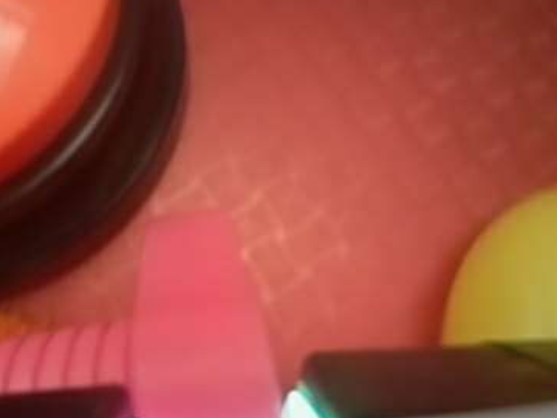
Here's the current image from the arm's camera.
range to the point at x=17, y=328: 0.08 meters
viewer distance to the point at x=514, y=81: 0.11 meters
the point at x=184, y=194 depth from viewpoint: 0.09 meters
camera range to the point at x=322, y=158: 0.10 meters
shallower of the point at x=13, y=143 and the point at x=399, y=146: the point at x=13, y=143
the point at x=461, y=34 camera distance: 0.11 meters
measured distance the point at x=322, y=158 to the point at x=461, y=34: 0.04 meters
